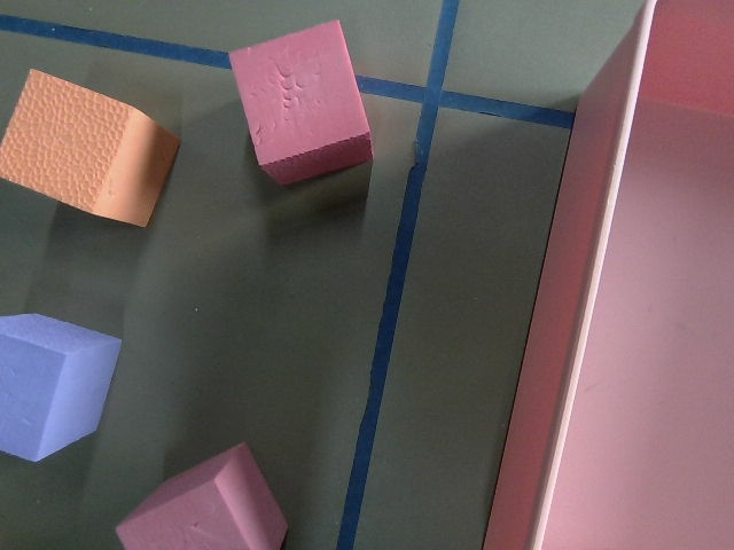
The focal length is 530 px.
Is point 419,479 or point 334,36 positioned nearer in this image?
point 334,36

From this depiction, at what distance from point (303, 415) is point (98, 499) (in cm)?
14.0

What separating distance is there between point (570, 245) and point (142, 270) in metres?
0.252

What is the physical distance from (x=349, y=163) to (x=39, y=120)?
6.52 inches

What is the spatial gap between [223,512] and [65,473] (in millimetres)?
132

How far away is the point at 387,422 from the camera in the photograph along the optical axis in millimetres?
324

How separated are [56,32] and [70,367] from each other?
0.215 m

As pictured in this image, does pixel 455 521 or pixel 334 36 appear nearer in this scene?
pixel 334 36

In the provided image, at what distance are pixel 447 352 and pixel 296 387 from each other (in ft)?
0.314

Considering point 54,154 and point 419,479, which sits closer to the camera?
point 54,154

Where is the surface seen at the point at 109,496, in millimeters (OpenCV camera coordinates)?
(-162, 140, 331)

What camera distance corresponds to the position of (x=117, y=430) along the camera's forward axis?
0.332 meters

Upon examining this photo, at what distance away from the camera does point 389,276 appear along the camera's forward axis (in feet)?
1.068

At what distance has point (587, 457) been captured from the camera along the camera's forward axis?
0.317 meters

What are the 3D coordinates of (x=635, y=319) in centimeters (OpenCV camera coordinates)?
(16.0, 2.7, 31.7)

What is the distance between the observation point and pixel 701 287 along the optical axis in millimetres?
315

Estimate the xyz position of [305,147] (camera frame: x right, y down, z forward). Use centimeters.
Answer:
(-3.2, -6.5, 27.1)

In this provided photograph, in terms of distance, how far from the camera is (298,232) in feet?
1.076

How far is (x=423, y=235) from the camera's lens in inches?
12.79

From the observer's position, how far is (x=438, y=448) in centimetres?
32.3

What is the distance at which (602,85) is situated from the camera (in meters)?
0.272
